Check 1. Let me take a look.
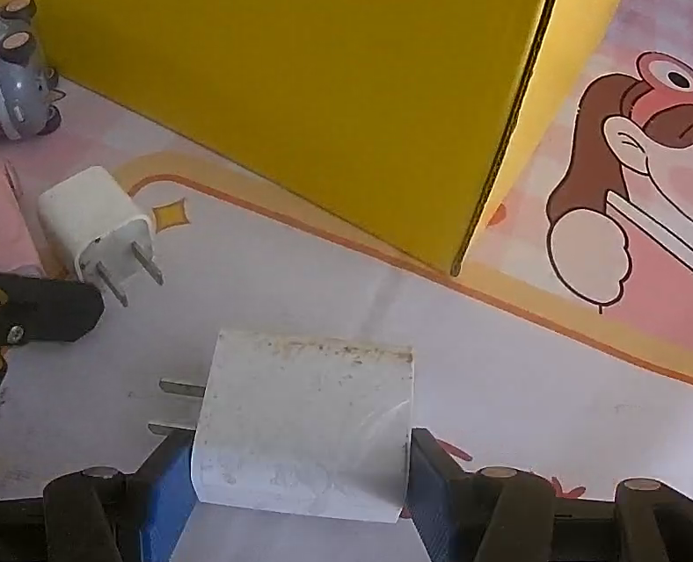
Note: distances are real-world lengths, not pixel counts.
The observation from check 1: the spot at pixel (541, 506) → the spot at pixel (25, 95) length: 8.6 in.
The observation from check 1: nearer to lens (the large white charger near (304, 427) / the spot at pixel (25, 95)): The large white charger near (304, 427).
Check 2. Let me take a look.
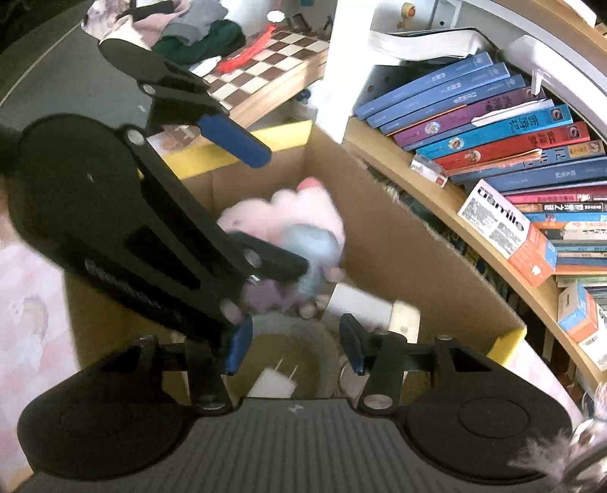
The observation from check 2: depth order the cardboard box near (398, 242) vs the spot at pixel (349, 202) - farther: The spot at pixel (349, 202).
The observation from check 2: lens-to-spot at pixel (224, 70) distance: 14.4 in.
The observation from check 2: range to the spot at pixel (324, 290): 8.7 in.
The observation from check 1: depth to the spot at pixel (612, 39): 13.1 in.
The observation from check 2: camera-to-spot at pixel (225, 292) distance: 3.5 in.
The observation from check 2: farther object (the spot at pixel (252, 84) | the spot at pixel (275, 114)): The spot at pixel (275, 114).
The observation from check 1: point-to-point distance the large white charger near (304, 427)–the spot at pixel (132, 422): 2.5 in.
